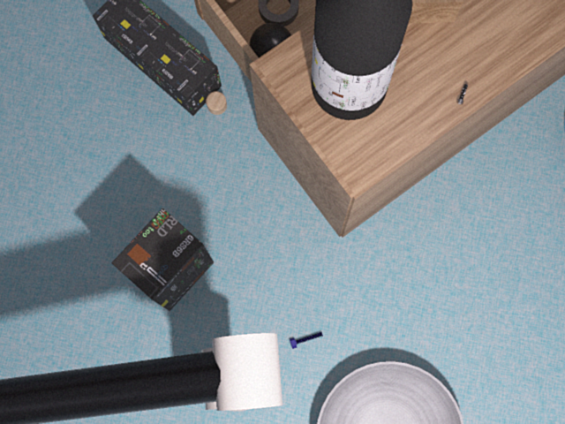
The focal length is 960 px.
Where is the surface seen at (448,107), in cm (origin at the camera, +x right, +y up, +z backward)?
(19.0, 11.9, -109.0)

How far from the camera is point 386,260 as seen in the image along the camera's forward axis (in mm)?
1337

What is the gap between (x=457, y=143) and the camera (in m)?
1.255

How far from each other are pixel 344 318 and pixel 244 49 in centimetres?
40.8

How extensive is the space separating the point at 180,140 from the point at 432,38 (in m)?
0.426

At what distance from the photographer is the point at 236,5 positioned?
125.5 cm

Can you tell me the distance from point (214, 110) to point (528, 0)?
0.465 meters

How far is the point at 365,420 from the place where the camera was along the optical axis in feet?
4.244

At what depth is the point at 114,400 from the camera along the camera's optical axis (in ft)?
3.126

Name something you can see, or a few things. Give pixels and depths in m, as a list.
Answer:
- cylinder [216, 102]: 1.356 m
- box [159, 51]: 1.304 m

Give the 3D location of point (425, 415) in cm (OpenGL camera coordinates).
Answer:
(19.3, -27.4, -128.7)

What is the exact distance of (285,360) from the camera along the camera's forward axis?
4.309ft

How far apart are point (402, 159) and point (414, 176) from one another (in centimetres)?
18.3

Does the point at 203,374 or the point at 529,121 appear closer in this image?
the point at 203,374

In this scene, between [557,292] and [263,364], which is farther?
[557,292]

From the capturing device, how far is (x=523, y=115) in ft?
4.506

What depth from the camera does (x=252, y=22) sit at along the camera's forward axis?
1251 mm
